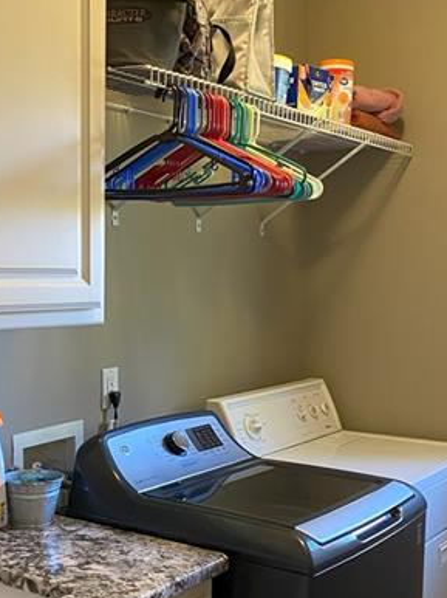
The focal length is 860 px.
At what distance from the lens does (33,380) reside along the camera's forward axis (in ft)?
6.86

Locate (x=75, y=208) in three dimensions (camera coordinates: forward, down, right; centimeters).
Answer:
(174, -18, -30)

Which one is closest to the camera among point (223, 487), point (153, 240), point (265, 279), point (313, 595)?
point (313, 595)

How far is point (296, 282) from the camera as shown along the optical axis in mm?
3209

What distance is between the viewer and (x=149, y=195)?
2.06 metres

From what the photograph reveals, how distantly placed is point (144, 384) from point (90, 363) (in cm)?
24

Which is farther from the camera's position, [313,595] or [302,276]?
[302,276]

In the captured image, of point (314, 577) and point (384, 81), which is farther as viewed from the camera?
point (384, 81)

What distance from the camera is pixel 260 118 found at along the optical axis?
237cm

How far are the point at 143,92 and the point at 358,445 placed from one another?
142cm

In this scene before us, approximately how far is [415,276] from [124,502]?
5.00 feet

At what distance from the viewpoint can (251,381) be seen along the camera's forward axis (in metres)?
2.94

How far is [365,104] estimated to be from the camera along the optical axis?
290 centimetres

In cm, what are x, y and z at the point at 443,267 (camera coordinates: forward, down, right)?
(299, -10, 74)

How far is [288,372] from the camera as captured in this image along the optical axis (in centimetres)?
317

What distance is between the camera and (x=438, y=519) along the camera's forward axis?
8.23ft

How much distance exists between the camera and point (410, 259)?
3052 mm

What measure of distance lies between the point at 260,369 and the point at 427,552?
87 cm

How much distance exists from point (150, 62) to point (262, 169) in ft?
1.09

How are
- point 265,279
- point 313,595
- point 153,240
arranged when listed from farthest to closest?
1. point 265,279
2. point 153,240
3. point 313,595

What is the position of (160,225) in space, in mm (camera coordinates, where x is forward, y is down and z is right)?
(2501, -209, -183)

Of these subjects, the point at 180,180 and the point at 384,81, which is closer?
the point at 180,180

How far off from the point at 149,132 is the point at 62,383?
0.74 m
